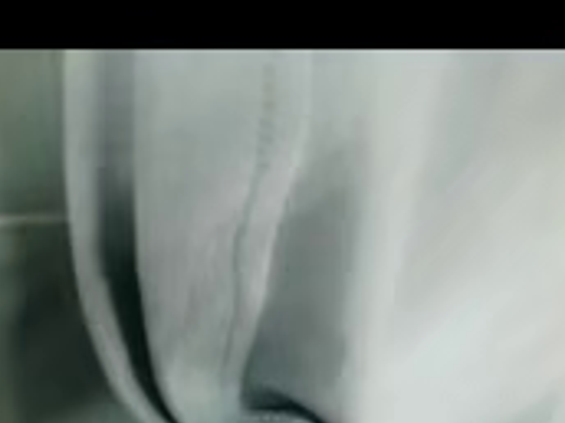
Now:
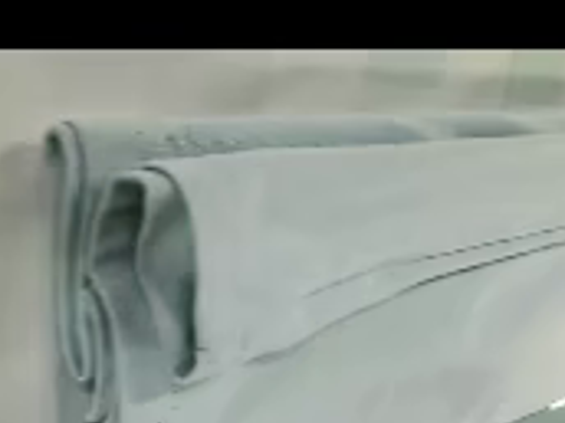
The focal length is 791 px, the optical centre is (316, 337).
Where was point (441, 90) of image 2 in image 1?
out of view
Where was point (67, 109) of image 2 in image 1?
out of view
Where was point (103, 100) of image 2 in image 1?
out of view
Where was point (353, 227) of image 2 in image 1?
out of view
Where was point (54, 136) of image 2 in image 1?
out of view
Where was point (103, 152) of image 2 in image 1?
out of view
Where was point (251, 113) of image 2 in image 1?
out of view
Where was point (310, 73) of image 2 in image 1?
out of view
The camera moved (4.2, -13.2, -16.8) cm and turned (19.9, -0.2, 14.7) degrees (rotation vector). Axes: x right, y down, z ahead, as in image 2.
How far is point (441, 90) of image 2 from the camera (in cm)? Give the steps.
Same point in image 1: out of view, so can't triangulate
Estimated depth ≈ 28.0 cm
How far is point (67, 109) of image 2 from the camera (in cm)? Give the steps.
Same point in image 1: out of view, so can't triangulate
Estimated depth ≈ 19.2 cm
